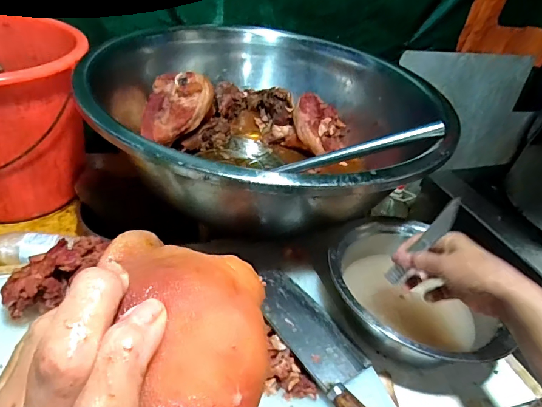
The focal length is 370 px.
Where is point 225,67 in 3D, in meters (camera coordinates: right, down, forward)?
(-0.122, -0.360, 0.986)

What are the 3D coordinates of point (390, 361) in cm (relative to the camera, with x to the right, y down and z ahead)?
(16.7, 22.3, 54.1)

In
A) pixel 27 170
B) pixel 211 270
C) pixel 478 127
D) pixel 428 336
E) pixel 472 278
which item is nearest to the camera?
pixel 211 270

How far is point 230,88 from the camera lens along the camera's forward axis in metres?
0.95

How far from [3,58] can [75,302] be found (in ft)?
3.16

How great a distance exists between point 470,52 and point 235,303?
1.76 m

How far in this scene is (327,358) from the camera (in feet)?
1.57

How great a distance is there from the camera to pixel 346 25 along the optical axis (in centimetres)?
118.5

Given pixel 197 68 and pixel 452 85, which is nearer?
pixel 197 68

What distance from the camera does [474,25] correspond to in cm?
149.4

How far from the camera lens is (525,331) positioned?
37.7 cm

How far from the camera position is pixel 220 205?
0.60 metres

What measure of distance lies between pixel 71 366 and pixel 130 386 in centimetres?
2.0

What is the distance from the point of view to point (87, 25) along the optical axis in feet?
2.98

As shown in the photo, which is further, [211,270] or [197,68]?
[197,68]

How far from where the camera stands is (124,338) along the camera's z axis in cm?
12.5

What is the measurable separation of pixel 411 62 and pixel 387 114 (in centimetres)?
64.9

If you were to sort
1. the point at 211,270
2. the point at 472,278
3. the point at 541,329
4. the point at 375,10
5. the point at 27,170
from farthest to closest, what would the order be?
the point at 375,10
the point at 27,170
the point at 472,278
the point at 541,329
the point at 211,270

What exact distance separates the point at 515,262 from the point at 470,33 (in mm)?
893

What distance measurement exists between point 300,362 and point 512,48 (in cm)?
170.0

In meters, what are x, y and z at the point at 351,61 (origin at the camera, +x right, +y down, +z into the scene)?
(0.190, -0.338, 0.906)

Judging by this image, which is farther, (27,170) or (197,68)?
(197,68)

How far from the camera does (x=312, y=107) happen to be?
0.86m
